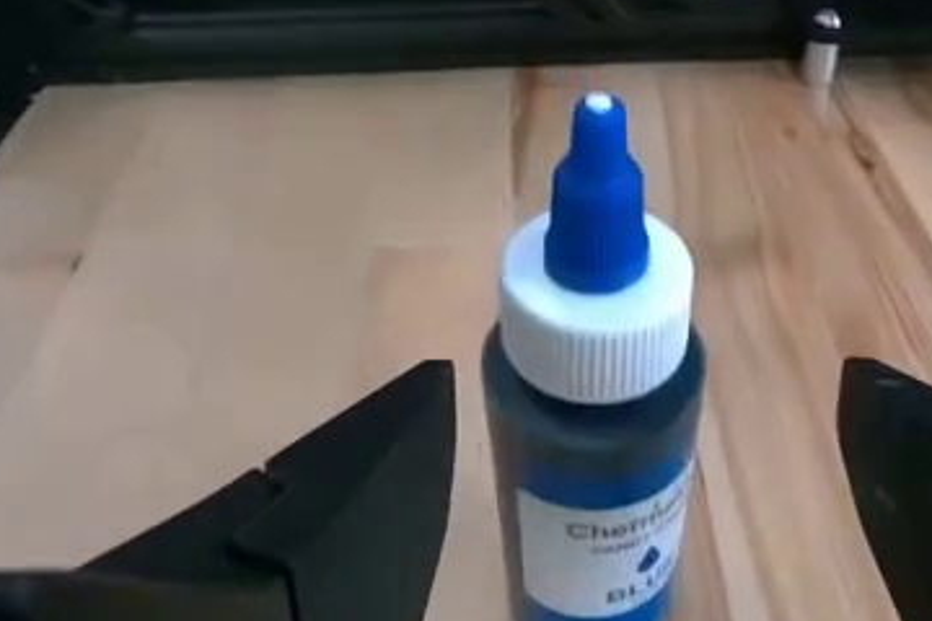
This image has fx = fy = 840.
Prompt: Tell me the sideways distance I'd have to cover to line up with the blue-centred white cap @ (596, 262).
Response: 8 mm to the left, more or less.

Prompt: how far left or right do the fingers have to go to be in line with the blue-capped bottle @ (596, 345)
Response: 8 mm to the left to line up with the blue-capped bottle @ (596, 345).

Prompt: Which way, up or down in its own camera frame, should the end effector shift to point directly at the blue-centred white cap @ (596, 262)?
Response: Camera frame says up.

